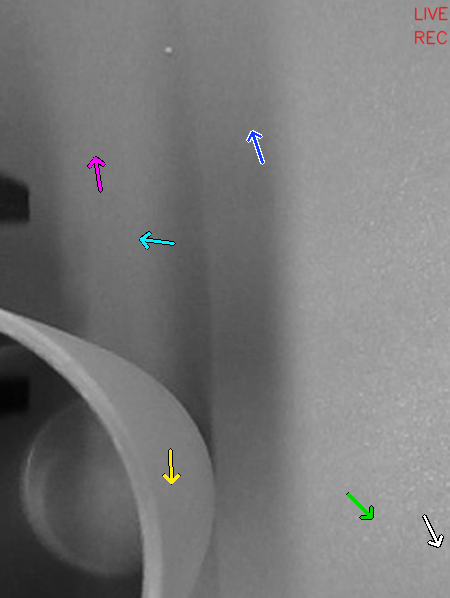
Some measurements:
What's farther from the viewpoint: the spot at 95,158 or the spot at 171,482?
The spot at 95,158.

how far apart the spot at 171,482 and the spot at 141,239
Approximately 9.0 centimetres.

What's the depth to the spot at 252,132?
Approximately 22.1 centimetres.

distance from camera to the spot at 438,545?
Approximately 20.3 centimetres.

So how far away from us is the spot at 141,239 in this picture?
Approximately 22.5 centimetres.

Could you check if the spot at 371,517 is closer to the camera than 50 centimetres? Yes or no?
Yes.

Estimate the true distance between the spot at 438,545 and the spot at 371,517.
Approximately 1.8 centimetres.

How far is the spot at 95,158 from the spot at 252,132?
Approximately 4.3 centimetres.

